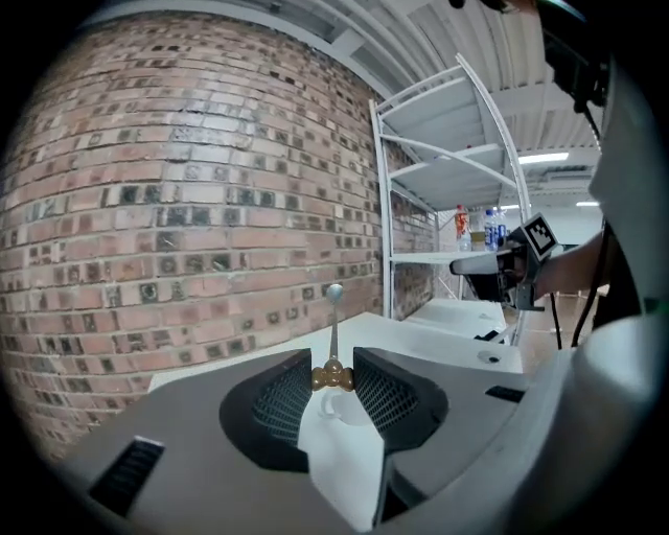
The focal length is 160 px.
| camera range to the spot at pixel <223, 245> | 36 centimetres |
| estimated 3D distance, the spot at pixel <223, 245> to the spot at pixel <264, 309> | 22 centimetres |
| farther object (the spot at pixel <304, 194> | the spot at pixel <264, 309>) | The spot at pixel <304, 194> |
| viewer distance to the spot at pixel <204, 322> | 33 centimetres |
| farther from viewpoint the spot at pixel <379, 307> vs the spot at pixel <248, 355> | The spot at pixel <379, 307> |
